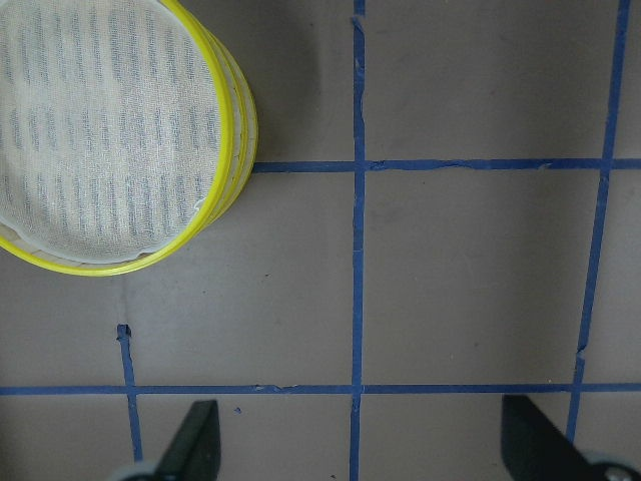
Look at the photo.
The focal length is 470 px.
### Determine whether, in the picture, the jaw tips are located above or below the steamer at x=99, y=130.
below

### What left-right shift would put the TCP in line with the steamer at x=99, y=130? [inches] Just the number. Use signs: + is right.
-7.3

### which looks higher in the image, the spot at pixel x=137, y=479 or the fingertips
the fingertips

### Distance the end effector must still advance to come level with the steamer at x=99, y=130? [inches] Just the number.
8.4

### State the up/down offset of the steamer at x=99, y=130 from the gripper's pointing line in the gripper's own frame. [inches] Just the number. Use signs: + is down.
-4.7

